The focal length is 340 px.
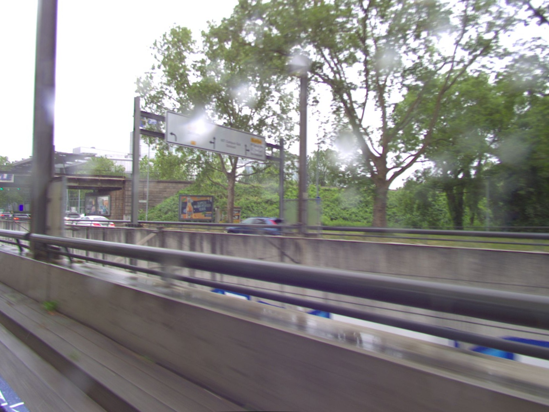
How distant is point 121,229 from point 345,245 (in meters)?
14.0

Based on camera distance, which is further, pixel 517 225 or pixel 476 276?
pixel 517 225

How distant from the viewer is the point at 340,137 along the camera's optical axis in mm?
28853

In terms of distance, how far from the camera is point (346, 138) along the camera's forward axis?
28192mm

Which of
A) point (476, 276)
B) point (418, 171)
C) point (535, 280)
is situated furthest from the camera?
point (418, 171)

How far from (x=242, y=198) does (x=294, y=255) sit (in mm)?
36349

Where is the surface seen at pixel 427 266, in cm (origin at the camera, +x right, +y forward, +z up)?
(391, 899, -150)

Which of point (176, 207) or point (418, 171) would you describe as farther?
point (176, 207)

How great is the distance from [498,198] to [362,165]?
47.5ft

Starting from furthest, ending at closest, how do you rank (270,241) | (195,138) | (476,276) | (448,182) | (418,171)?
(418,171) > (448,182) > (195,138) > (270,241) > (476,276)

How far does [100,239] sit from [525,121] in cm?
3651

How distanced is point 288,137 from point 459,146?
52.2ft

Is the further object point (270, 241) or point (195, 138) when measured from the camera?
point (195, 138)

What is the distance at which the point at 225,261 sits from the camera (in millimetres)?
13684

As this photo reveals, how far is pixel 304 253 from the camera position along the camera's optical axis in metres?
11.3

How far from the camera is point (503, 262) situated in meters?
7.94

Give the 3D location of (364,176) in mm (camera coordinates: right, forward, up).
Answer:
(6594, 25501, 2107)

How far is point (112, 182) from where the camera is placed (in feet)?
154

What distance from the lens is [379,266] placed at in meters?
9.72

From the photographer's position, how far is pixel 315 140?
2836cm

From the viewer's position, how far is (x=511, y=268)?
26.0 ft

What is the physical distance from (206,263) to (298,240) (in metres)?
4.86

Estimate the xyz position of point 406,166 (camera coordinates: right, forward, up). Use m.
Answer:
(8.80, 23.38, 2.56)
